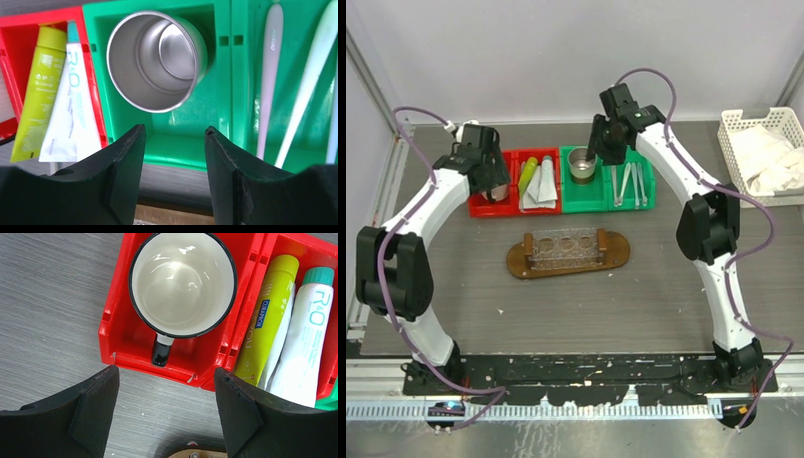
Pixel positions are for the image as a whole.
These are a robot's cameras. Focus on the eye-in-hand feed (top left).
the steel cup at column 154, row 59 sideways distance from gripper (cm) ... 2.1 to the left
the steel cup at column 154, row 59 distance from viewpoint (cm) ... 24.0
